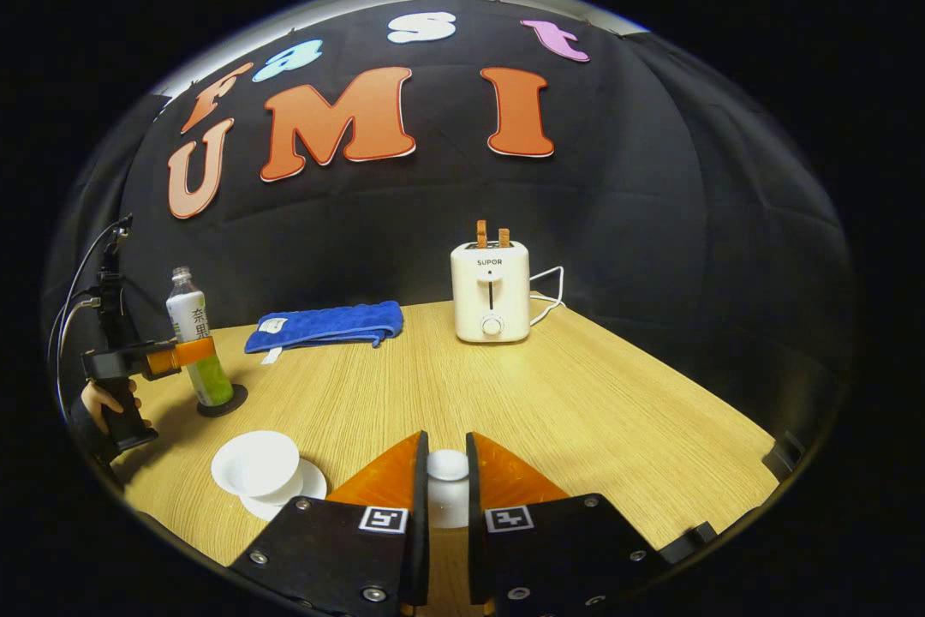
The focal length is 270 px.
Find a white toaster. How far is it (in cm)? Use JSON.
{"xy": [488, 268], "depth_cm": 39.5}
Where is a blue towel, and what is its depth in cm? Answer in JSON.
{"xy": [367, 322], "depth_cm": 52.0}
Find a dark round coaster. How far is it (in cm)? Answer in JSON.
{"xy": [218, 410], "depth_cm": 26.0}
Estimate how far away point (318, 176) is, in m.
0.513
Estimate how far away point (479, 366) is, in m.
0.369
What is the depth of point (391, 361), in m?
0.410
